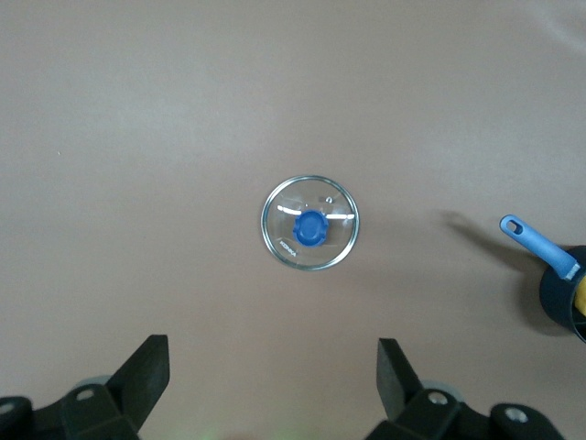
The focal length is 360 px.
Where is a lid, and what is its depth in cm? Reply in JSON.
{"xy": [309, 220], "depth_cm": 57.8}
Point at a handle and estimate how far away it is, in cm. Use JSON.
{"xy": [514, 226], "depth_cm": 58.3}
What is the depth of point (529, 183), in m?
0.628
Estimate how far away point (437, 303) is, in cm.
66.2
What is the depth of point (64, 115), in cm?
61.1
